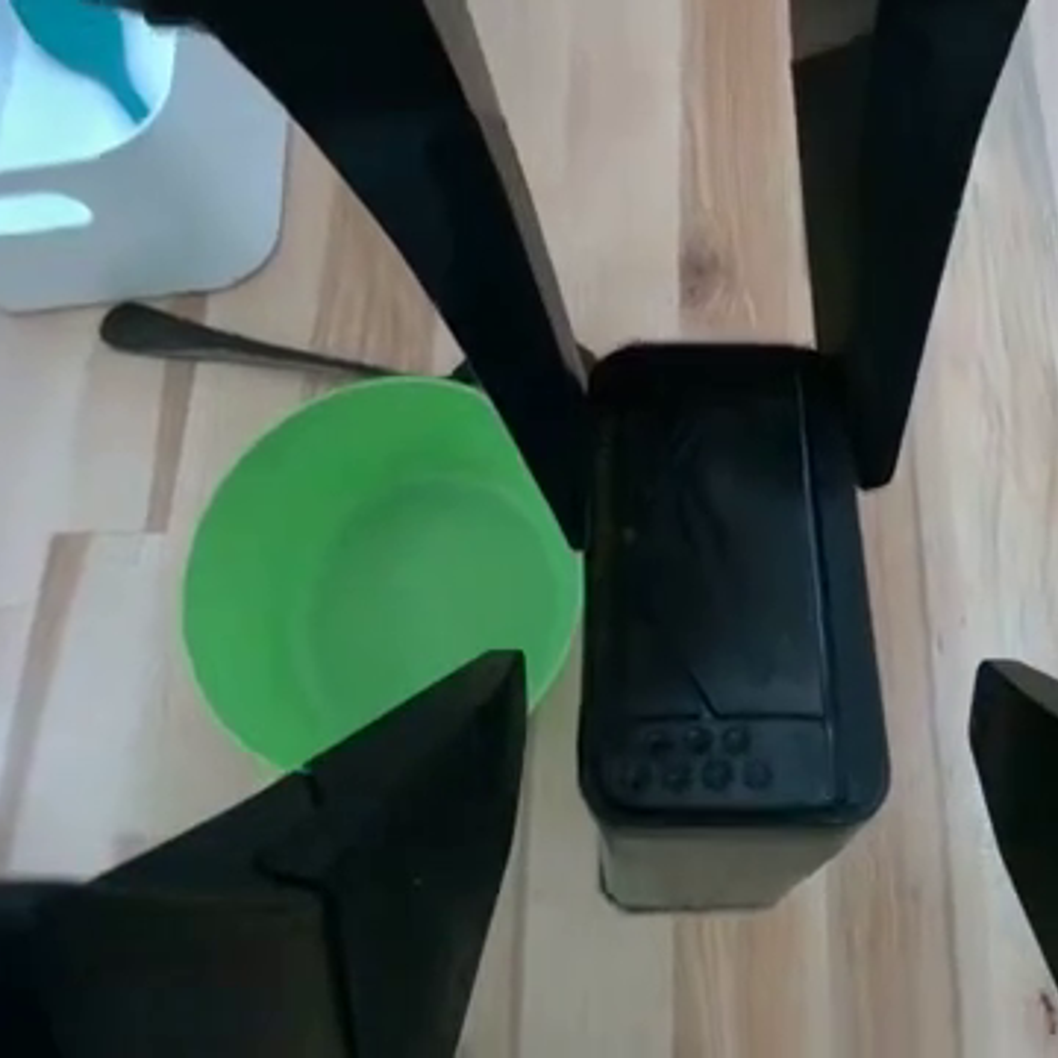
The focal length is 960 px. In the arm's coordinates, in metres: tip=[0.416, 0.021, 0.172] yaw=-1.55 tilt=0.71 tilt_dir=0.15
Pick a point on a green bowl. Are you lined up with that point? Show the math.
Green bowl: at (380, 559)
Spot straight below the gripper: (757, 691)
Gap right in the image ≈ -0.124 m
Gap up in the image ≈ 0.078 m
Image right, in the arm's axes = (cos(yaw), sin(yaw)) = (cos(-1.55), sin(-1.55)) = (0.021, -1.000)
Image up, in the arm's axes = (-sin(yaw), cos(yaw)) = (1.000, 0.021)
Move = gap right · image right + gap up · image up = -0.124 · (0.021, -1.000) + 0.078 · (1.000, 0.021) = (0.075, 0.126) m
New position = tip + move = (0.416, 0.021) + (0.075, 0.126) = (0.491, 0.147) m
Distance to move = √(0.075² + 0.126²) = 0.147 m
Lined up (within 0.02 m)? 0.147 ≥ 0.02, so no
